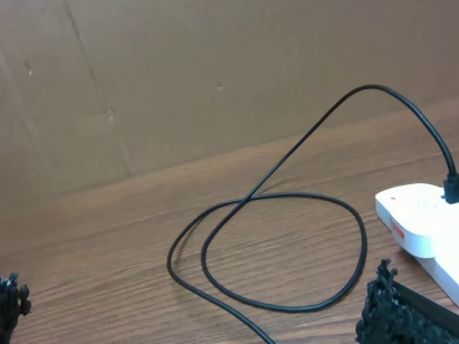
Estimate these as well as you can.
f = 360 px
Prompt: gripper pushed 50 centimeters where it points... still short of the black plug? Write 1 for yes and 0 for no.
Response: 0

Prompt: The black plug, left or right of the fingertips, and how much? (Unit: centimetres) Number only. Positive means right.
Response: +22.7

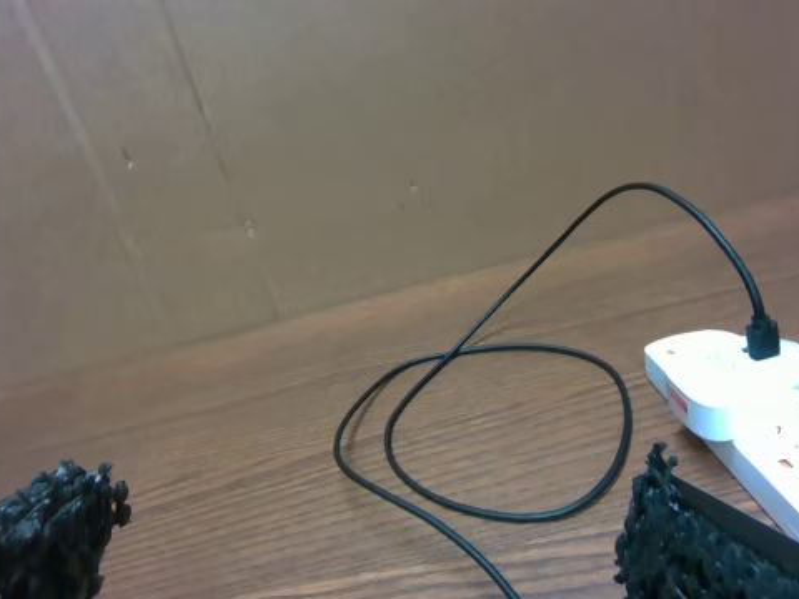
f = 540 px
Prompt: gripper pushed 8.9 centimeters where it points... still short of the black plug? Write 1 for yes and 0 for no.
Response: 1

Prompt: The black plug, left or right of the fingertips, and how much? (Unit: centimetres) Number only. Use signs: + is right.
Response: +22.6

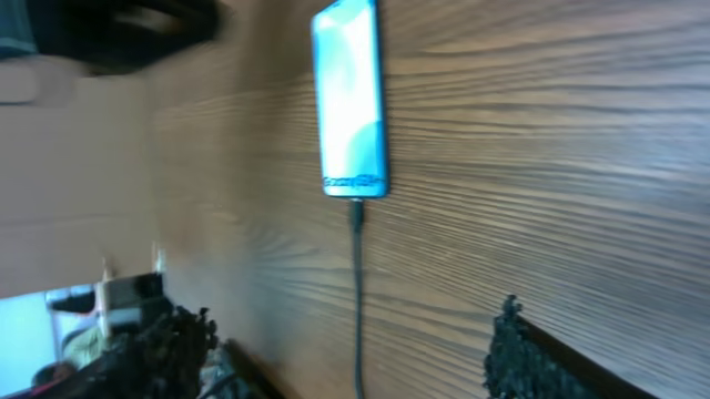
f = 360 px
Prompt: gripper pushed 40 centimeters where it points... still short of the phone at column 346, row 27? Write 1 for yes and 0 for no.
Response: 0

Prompt: The phone, left or right of the fingertips, and how much? (Unit: centimetres) Number only. Positive means right.
Response: -0.6

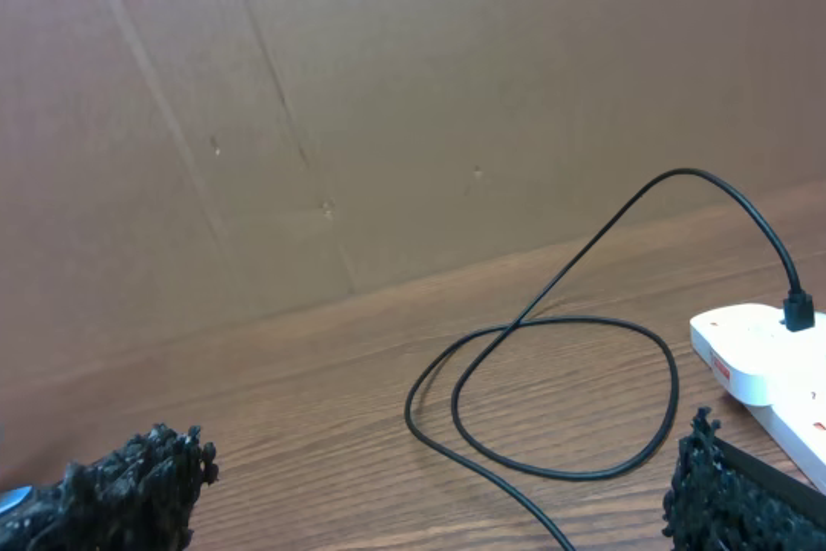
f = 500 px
Prompt: gripper pushed 10 centimeters where it points... still short of the black plug at column 800, row 311? Write 1 for yes and 0 for no.
Response: 1

Prompt: The black plug at column 800, row 311, left or right of the fingertips, and how much? (Unit: centimetres) Number only. Use signs: + is right.
Response: +22.7

